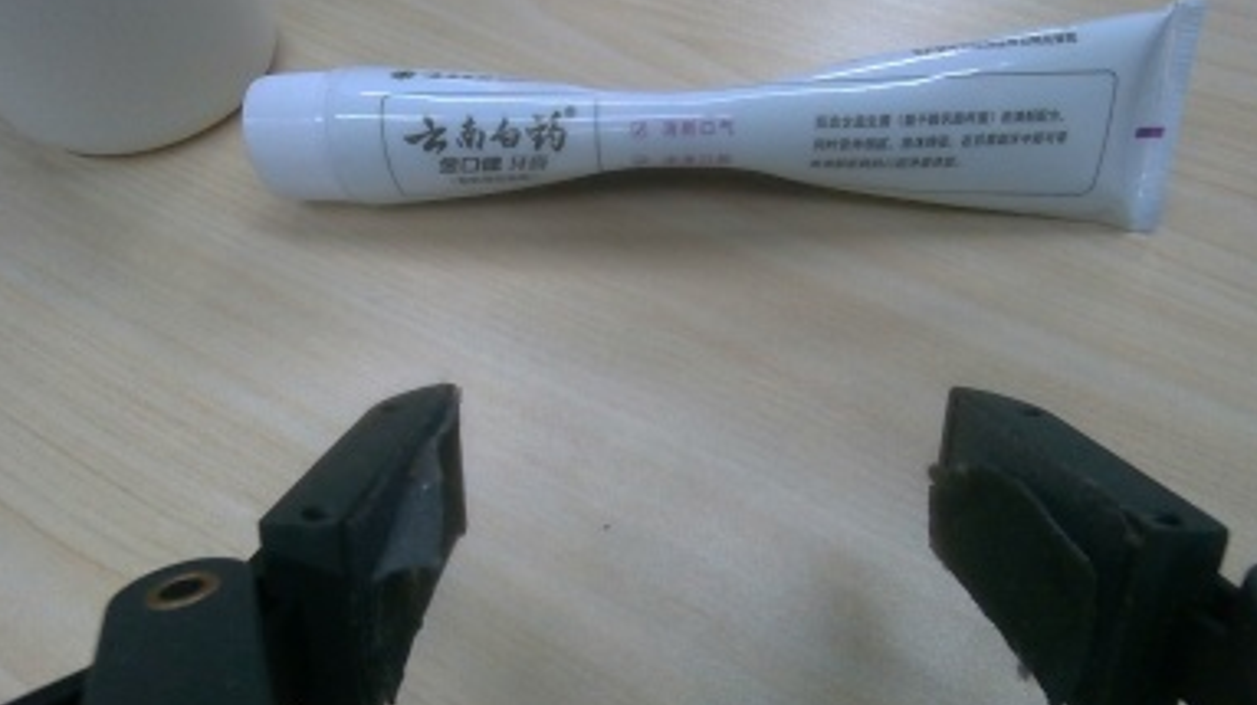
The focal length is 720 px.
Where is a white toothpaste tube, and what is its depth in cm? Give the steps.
Position in the image: (726, 136)
Opposite edges: (275, 190), (1181, 112)
Size in the image = √((1181 - 275)² + (190 - 112)²) = 909 px
Real size ≈ 19.7 cm
Distance = focal length · real size / size in the image = 720 · 19.7 / 909 = 15.6 cm
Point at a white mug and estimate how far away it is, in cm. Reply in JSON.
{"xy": [106, 60], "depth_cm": 15.5}
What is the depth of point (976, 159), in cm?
14.7
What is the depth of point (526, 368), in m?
0.147
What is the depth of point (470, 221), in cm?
16.6
